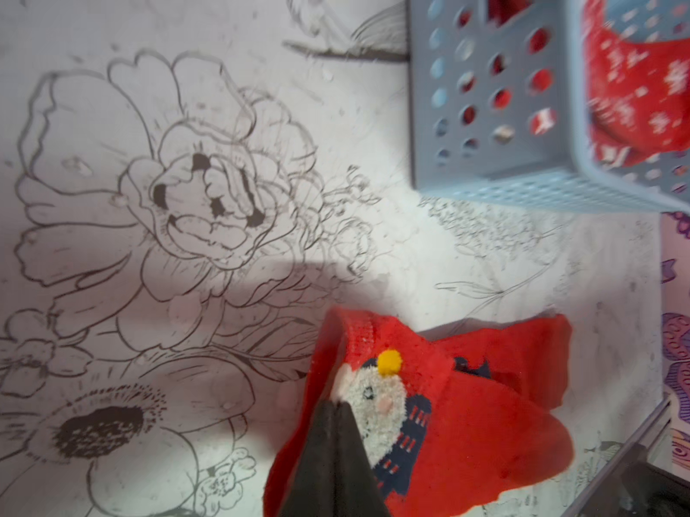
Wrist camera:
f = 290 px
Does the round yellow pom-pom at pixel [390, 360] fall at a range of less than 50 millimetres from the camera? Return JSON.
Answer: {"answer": false}
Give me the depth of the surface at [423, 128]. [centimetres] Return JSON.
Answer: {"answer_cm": 16.5}
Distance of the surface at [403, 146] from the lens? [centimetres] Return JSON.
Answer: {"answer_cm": 17.3}
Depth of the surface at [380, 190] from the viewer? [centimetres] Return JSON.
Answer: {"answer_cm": 16.3}
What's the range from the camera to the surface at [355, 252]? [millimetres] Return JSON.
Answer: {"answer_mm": 154}
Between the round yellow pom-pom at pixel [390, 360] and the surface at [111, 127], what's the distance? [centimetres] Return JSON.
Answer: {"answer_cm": 13.1}
